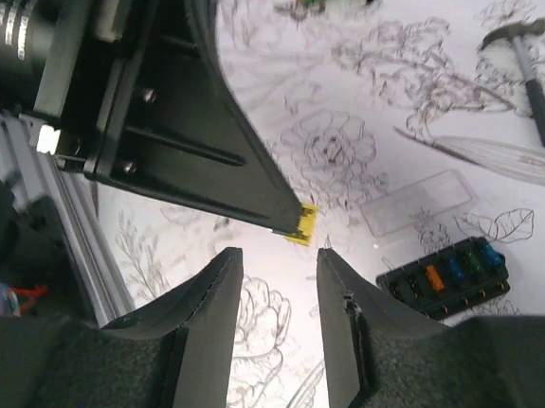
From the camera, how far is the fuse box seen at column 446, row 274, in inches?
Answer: Approx. 11.2 in
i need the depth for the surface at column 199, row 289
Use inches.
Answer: Approx. 3.8 in
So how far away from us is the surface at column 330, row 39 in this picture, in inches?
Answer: Approx. 19.5 in
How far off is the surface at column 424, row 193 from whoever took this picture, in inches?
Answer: Approx. 13.9 in
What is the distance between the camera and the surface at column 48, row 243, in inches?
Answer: Approx. 16.6 in
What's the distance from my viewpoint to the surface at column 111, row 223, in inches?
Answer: Approx. 17.6 in
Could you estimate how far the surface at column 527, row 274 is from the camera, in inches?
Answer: Approx. 11.6 in
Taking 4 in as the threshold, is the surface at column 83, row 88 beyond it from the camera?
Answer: Yes
